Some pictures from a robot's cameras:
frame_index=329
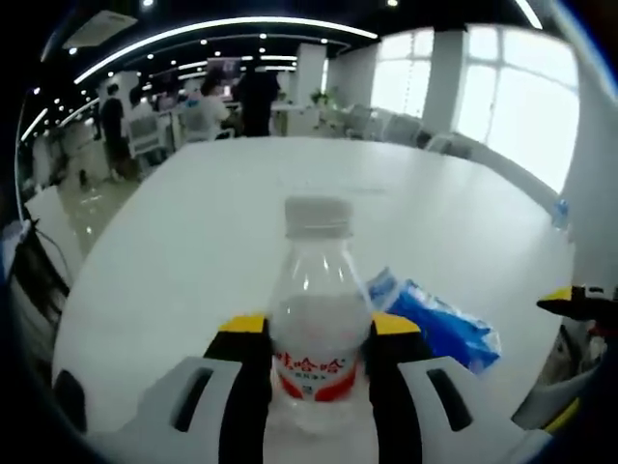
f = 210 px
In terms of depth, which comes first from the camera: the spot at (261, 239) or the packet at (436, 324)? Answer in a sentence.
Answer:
That's the packet at (436, 324).
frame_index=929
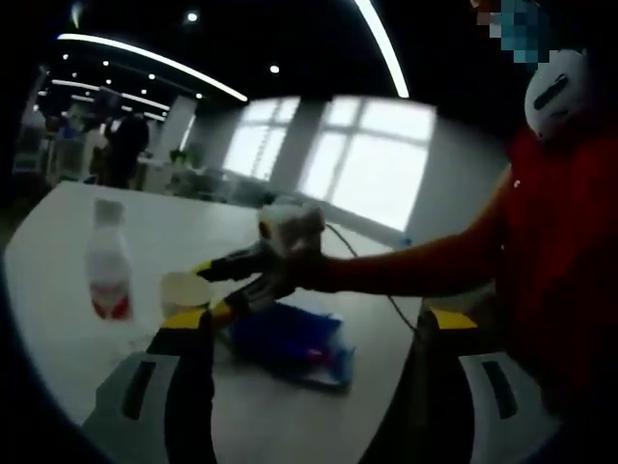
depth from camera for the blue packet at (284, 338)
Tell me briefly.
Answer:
23.8 cm, roughly.
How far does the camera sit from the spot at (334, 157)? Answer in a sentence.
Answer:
It's 288.4 cm away.
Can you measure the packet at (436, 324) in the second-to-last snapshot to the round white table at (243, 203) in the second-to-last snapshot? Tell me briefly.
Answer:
Approximately 39.5 cm.
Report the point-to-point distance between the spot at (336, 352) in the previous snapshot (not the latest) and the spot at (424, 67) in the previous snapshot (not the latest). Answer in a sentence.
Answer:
It's about 382.9 cm.
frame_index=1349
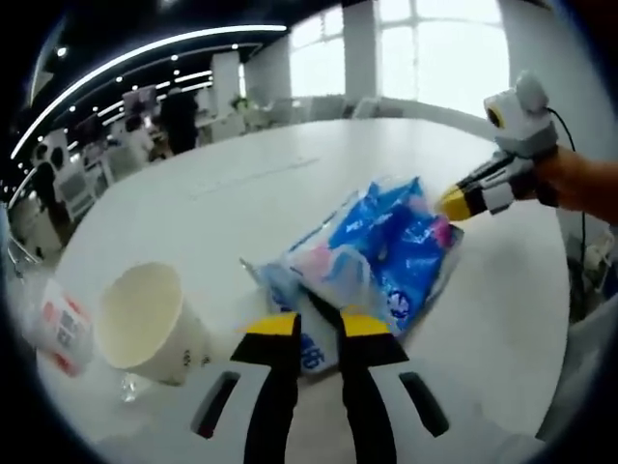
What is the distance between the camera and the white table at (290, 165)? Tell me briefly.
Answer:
About 43.9 cm from the camera.
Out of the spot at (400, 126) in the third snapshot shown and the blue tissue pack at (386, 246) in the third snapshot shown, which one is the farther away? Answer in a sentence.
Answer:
The more distant is the spot at (400, 126) in the third snapshot shown.
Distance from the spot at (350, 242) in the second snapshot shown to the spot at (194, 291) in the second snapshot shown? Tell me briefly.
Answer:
Roughly 131.2 cm in a straight line.
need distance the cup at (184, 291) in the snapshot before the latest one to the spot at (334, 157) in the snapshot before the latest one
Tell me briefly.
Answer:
About 293.5 cm apart.
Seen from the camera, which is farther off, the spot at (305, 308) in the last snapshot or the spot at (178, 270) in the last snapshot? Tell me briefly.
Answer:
Probably the spot at (178, 270) in the last snapshot.
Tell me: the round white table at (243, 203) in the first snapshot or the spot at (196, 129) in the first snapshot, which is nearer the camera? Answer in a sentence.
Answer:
It's the round white table at (243, 203) in the first snapshot.
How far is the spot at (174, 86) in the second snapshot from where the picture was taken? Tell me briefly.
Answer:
Close to 333.2 cm.
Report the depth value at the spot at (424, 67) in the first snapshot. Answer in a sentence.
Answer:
Its depth is about 222.5 cm.
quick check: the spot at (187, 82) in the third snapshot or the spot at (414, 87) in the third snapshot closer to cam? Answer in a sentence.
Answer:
That would be the spot at (414, 87) in the third snapshot.
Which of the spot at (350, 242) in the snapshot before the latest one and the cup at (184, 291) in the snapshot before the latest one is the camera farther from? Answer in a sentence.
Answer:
That's the spot at (350, 242) in the snapshot before the latest one.
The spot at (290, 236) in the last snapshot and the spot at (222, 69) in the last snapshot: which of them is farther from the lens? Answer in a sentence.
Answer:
That would be the spot at (222, 69) in the last snapshot.
